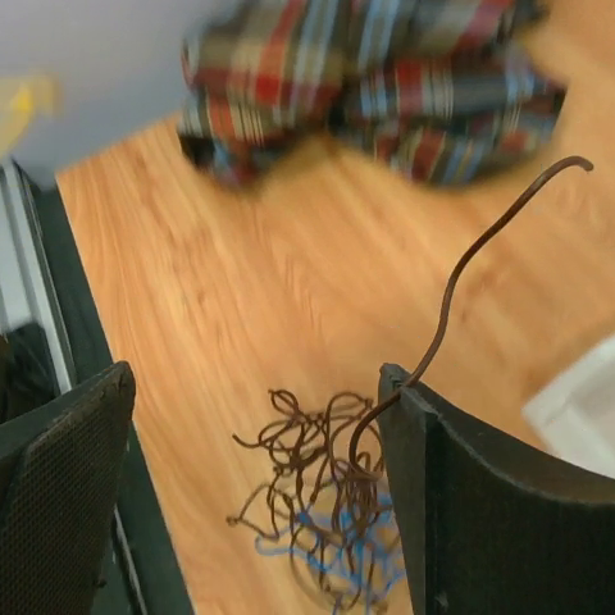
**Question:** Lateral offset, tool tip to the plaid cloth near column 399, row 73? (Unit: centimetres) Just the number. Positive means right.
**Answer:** 10.0

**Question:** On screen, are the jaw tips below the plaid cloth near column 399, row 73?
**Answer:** yes

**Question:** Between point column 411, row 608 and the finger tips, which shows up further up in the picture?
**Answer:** the finger tips

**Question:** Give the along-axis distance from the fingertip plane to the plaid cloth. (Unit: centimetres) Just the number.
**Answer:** 34.2

